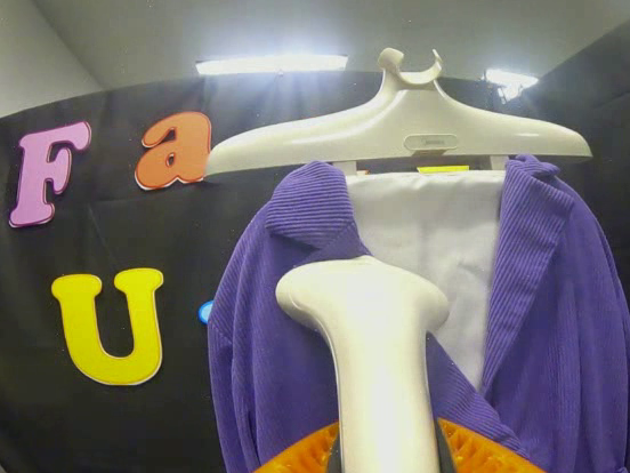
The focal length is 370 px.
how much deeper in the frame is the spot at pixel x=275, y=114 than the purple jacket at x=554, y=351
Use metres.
0.759 m
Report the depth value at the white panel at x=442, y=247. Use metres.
0.292 m
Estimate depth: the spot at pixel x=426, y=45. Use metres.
2.572 m
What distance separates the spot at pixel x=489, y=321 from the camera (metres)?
0.261 m
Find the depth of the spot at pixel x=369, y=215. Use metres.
0.297 m
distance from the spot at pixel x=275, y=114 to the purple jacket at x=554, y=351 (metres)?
0.960 m
